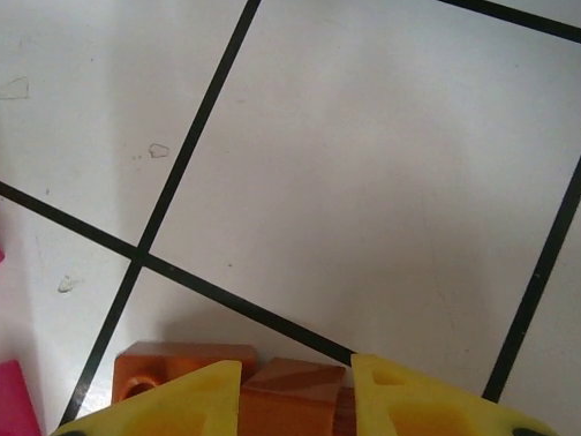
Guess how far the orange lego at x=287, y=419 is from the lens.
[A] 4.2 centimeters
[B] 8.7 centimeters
[B]
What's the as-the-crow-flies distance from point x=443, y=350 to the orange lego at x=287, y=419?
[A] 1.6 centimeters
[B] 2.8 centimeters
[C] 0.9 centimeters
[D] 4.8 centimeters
[D]
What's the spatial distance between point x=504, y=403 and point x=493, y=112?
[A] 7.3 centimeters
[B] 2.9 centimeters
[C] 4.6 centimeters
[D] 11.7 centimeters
[A]
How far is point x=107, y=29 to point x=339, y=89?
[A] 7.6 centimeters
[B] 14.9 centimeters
[A]
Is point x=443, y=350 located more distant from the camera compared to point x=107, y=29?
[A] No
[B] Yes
[A]
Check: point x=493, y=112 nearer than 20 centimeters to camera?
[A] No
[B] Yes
[B]
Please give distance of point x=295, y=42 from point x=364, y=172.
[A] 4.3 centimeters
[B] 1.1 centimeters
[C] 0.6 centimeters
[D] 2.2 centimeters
[A]
